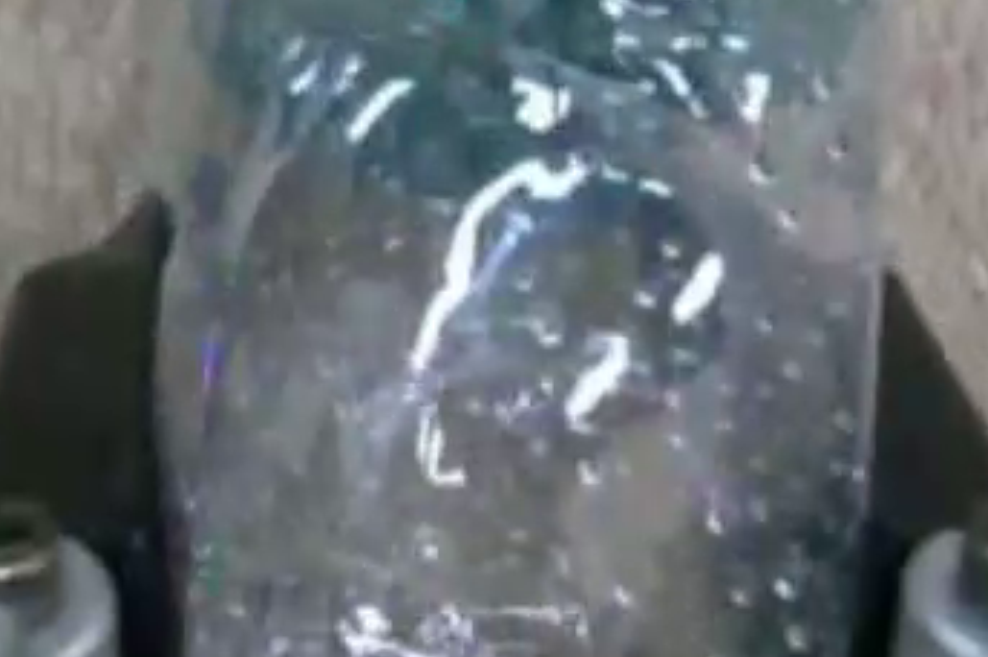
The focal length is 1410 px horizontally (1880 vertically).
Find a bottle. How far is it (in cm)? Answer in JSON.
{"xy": [517, 344], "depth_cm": 9.0}
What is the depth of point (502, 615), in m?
0.09
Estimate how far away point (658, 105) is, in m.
0.09
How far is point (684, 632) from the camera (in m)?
0.09
